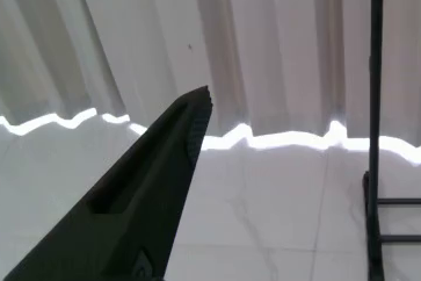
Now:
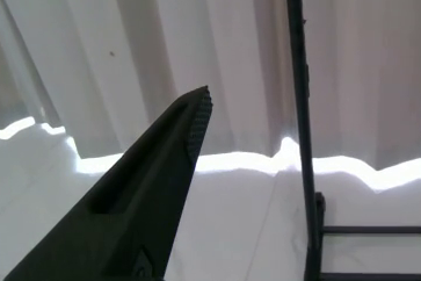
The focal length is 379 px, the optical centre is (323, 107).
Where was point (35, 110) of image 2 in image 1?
[99, 102]
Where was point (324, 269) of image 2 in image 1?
[382, 233]
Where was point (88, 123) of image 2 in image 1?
[159, 111]
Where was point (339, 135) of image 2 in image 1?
[381, 118]
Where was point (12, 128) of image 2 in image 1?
[78, 118]
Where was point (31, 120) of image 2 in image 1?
[94, 111]
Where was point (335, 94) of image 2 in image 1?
[381, 84]
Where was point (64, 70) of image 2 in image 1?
[142, 63]
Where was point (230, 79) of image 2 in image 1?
[288, 71]
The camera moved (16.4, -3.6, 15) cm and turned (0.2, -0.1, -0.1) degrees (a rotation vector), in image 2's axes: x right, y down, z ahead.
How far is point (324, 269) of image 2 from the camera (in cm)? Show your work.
Same point in image 1: (382, 233)
Lens distortion: small
Without the rotation = (382, 233) rotated by (-0.2, 0.1, 0.1) degrees = (383, 235)
Disparity in x = 383 − 324 = 59 px
Pixels from centre = 383 − 323 = 60 px
Depth = (focal length × move right − pixels from centre × move ahead) ÷ disparity = (379 × 16.4 − 60 × 15) ÷ 59 = (6215.6 − 900) ÷ 59 = 5315.6 ÷ 59 = 90.1 cm
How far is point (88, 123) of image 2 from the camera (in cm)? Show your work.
Same point in image 1: (159, 111)
Lens distortion: small
Without the rotation = (159, 111) rotated by (-0.2, 0.1, 0.1) degrees = (160, 112)
Disparity in x = 160 − 88 = 72 px
Pixels from centre = 160 − 323 = -163 px
Depth = (focal length × move right − pixels from centre × move ahead) ÷ disparity = (379 × 16.4 − (-163) × 15) ÷ 72 = (6215.6 − (-2445)) ÷ 72 = 8660.6 ÷ 72 = 120.3 cm
